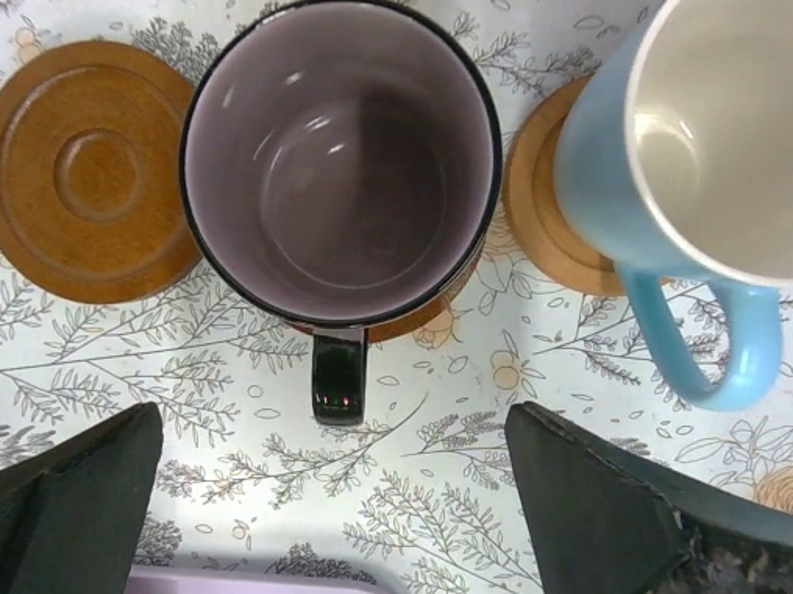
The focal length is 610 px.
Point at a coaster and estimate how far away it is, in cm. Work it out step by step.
Pixel: (78, 198)
Opposite edges: (80, 42), (89, 301)
Size in pixels = √((89 - 80)² + (301 - 42)²) = 259 px
Real size ≈ 10.7 cm
Distance = focal length × real size / size in pixels = 610 × 10.7 / 259 = 25.2 cm
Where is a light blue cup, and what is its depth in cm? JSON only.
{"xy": [693, 162], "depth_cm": 24.0}
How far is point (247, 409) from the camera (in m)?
0.274
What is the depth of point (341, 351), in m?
0.181
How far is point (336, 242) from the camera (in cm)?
25.0
